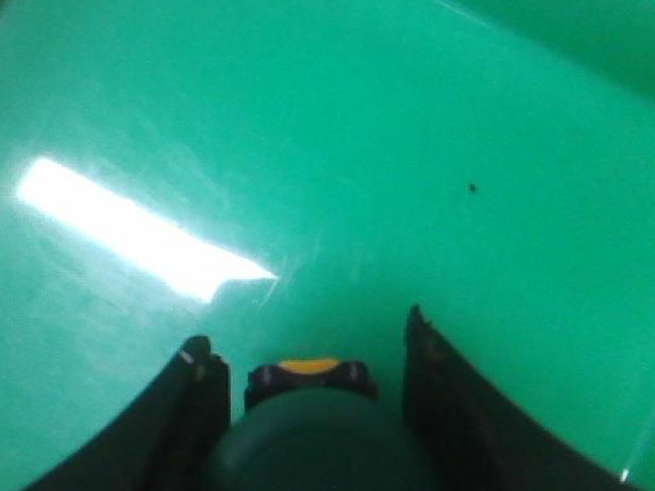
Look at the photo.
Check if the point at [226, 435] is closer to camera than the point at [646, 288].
yes

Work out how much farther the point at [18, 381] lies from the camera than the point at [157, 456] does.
9.4 centimeters

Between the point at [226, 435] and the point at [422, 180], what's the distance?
11.0 centimeters

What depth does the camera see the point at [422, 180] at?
18.5 centimeters

